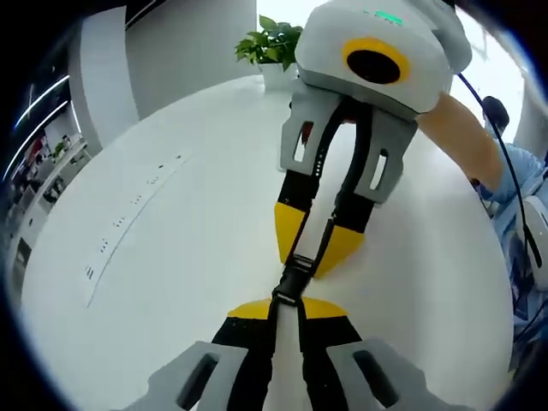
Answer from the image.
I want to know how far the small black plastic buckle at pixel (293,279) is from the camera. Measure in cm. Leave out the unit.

12.4

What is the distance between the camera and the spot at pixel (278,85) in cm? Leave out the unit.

60.2

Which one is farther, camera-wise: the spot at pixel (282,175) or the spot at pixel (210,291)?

spot at pixel (282,175)

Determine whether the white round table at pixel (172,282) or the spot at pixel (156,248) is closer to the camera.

white round table at pixel (172,282)

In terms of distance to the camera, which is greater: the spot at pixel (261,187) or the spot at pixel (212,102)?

spot at pixel (212,102)

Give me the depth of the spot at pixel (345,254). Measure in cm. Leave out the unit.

10.9

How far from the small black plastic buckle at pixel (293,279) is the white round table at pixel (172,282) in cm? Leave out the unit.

10.1

